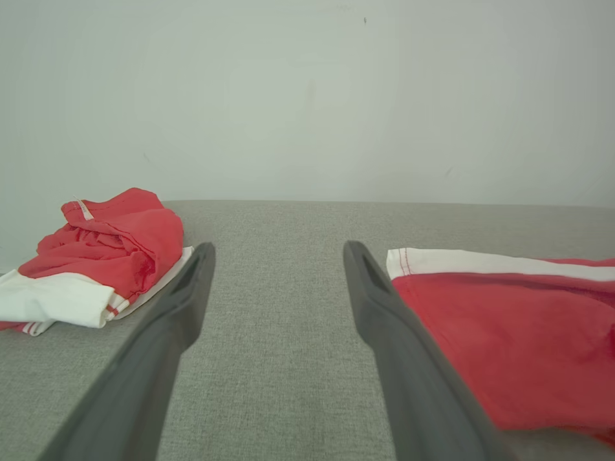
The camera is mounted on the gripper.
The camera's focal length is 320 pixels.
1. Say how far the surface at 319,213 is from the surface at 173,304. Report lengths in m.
Approx. 0.357 m
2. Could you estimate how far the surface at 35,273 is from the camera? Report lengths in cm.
Approx. 27.4 cm
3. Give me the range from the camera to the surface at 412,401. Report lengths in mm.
Approx. 67 mm
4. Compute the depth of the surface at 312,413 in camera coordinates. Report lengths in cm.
Approx. 19.3 cm
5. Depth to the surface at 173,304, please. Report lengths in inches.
Approx. 3.1 in
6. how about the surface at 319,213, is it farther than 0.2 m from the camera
Yes
